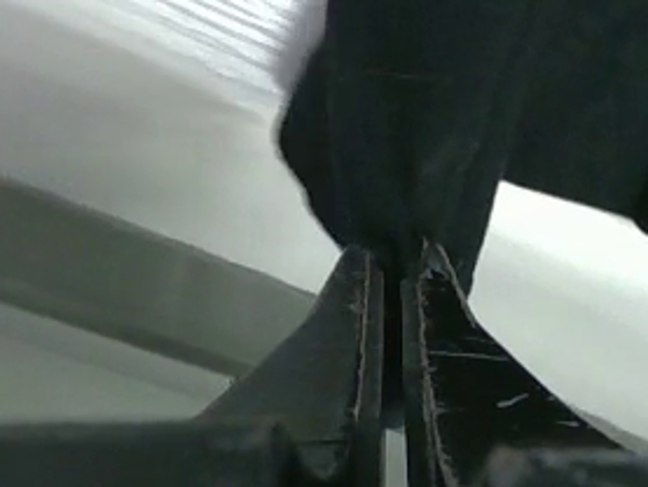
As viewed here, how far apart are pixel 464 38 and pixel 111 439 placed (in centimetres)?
16.8

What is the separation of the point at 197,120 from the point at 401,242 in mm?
90

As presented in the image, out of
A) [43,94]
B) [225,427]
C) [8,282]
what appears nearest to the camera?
[225,427]

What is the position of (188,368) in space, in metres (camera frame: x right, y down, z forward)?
(-0.028, 0.025, 0.195)

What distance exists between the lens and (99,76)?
213mm

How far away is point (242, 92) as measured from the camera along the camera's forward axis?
0.22m

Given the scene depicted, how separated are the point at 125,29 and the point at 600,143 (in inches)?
4.79

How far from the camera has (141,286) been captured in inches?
8.41

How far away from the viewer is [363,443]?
0.07 m

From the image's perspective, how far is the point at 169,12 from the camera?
0.20 m

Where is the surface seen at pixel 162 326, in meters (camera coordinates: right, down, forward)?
(-0.034, 0.017, 0.202)

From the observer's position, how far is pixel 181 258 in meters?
0.24

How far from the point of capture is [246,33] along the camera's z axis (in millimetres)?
208

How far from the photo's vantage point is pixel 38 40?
0.678ft

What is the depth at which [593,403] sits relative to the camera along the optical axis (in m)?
0.30

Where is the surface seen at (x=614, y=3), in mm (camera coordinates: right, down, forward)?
(69, -57, 208)

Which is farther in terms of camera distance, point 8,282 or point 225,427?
point 8,282

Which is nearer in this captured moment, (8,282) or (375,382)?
(375,382)

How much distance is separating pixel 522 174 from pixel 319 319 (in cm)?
13.8

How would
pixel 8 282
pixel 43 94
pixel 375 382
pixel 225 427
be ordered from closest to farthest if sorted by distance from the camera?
pixel 225 427 → pixel 375 382 → pixel 8 282 → pixel 43 94

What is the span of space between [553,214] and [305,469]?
0.21 m

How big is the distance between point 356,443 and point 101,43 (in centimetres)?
15.7
